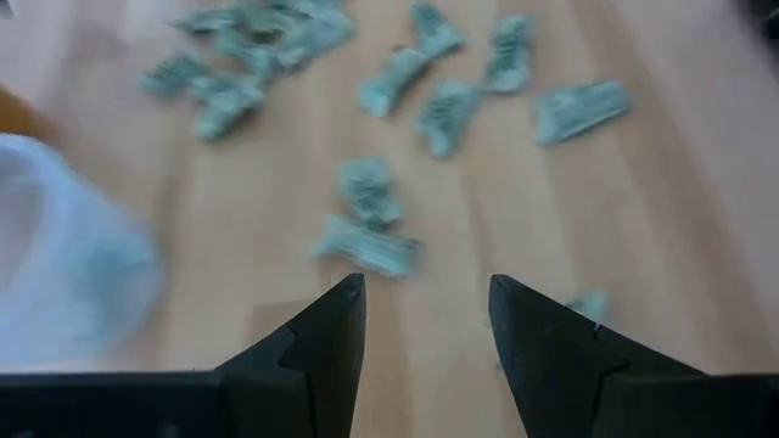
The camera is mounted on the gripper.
As the camera sees it, on which side, right or left, is the stray sachet at (577, 107) free to be touched without a sideways swipe also catching the translucent bin cup?

right

True or false: from the camera, it is false that the stray sachet at (577, 107) is left of the translucent bin cup?

true

A horizontal line sweeps down the photo from the top edge. Which of the translucent bin cup or the stray sachet at (577, 107) does it touch first?

the stray sachet

